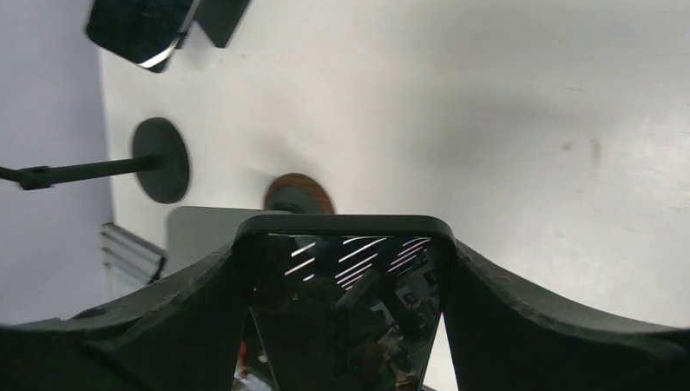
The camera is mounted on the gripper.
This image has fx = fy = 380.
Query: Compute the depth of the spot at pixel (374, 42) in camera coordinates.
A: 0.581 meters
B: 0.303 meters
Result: B
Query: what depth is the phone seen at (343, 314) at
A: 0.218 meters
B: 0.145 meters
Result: B
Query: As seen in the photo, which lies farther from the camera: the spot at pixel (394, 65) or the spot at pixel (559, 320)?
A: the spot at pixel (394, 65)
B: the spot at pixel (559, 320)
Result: A
